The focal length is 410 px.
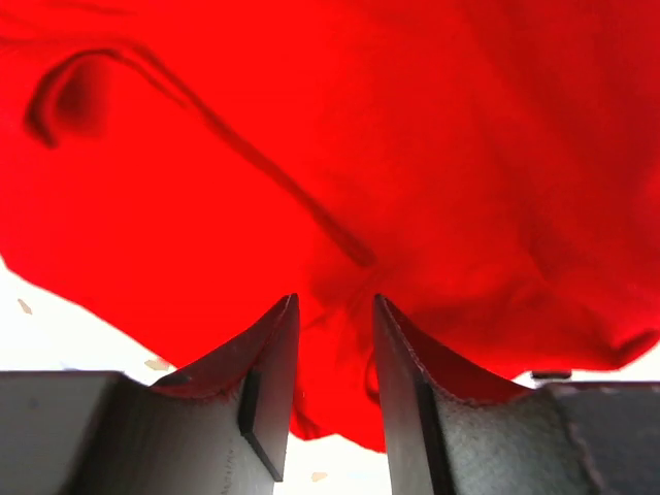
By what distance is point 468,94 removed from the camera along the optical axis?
12.2 centimetres

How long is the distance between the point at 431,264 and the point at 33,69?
0.154 m

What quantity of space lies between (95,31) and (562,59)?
0.469 ft

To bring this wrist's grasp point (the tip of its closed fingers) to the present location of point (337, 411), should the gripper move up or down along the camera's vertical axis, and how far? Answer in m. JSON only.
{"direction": "down", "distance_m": 0.059}

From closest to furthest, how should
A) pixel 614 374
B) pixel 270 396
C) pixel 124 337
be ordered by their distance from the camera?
pixel 270 396 < pixel 614 374 < pixel 124 337

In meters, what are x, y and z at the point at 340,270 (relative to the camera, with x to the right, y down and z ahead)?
(0.001, 0.007, 0.165)

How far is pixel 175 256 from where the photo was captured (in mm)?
176

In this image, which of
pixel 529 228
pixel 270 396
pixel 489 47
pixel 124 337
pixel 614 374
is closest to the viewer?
pixel 270 396

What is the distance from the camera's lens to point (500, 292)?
0.507 ft

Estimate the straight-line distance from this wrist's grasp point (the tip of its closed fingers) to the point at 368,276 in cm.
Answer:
2.3

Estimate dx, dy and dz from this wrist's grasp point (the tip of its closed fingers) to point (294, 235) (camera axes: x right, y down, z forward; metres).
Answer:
(-0.016, -0.025, 0.010)

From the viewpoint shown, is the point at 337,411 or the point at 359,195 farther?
the point at 337,411

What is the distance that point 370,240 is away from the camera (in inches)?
6.15

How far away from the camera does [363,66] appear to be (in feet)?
0.403

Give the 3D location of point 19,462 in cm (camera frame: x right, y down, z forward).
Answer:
(-2.4, 1.5, 3.0)

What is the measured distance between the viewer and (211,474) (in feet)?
0.191

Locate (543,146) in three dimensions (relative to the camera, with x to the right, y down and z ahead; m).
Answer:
(0.064, -0.033, 0.125)

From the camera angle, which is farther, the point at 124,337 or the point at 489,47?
the point at 124,337

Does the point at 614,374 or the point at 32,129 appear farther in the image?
the point at 614,374

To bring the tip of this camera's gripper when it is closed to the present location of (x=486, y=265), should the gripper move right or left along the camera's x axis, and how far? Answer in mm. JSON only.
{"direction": "right", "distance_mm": 57}

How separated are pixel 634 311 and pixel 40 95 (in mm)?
211

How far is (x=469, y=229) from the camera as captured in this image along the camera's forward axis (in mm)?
146

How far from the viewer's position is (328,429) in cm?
20.2

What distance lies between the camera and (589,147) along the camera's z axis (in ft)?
0.398

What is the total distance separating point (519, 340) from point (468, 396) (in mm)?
100

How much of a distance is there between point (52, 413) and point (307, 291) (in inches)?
5.58
